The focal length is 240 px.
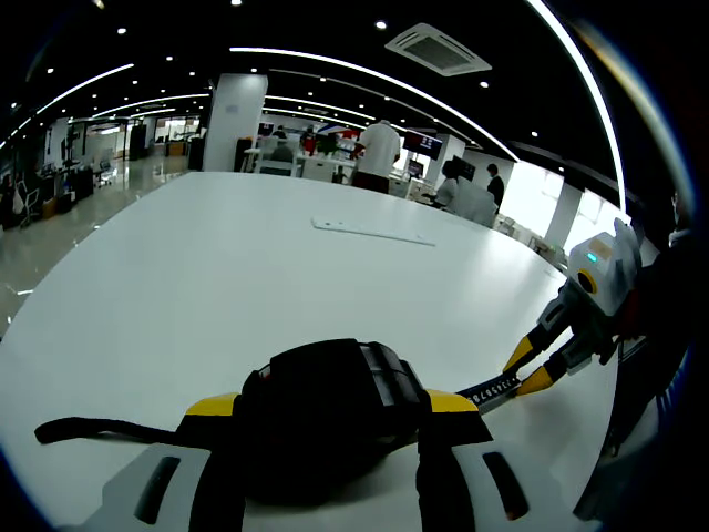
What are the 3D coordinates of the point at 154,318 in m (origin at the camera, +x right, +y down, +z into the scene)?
(-0.174, 0.034, 0.165)

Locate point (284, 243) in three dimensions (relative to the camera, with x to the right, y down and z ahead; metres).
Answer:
(-0.088, -0.057, 0.339)

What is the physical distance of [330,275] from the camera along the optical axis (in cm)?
29.1

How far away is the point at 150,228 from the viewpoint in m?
0.295

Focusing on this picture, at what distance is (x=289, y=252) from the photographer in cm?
32.0

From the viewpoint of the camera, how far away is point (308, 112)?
5291 mm

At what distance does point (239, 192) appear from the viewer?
54.5cm

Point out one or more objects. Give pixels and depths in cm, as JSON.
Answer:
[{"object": "tape measure case", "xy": [334, 438], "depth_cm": 7.1}]

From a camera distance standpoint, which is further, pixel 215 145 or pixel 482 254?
pixel 215 145

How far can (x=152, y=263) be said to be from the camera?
0.227 m

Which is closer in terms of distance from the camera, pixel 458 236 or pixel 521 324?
pixel 521 324

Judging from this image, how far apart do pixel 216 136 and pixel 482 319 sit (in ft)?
17.590

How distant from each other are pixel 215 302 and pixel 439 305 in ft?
0.860

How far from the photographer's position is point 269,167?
2.576 m

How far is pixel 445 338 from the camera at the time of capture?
0.234 metres

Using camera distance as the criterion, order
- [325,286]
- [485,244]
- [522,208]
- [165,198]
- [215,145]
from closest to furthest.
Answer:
[325,286] < [165,198] < [485,244] < [215,145] < [522,208]

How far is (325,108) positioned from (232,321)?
705.8cm

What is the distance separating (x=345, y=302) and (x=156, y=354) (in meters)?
0.192
